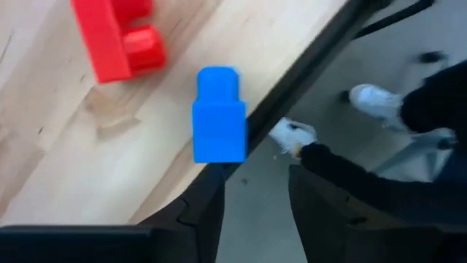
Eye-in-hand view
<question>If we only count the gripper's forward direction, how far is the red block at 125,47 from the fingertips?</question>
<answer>39 millimeters</answer>
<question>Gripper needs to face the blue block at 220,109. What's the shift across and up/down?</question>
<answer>Left: 19 millimeters / up: 22 millimeters</answer>
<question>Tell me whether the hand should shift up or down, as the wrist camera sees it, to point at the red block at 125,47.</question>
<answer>Up</answer>
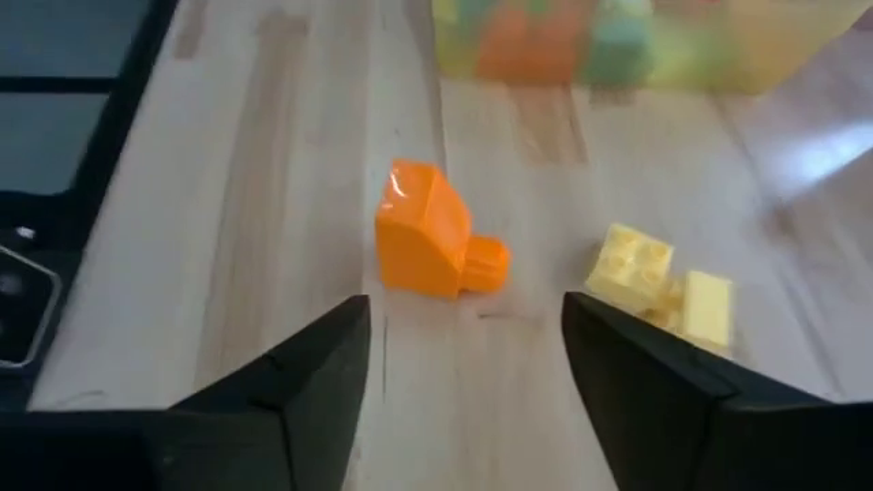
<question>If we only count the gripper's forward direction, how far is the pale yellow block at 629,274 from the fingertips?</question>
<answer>94 millimeters</answer>
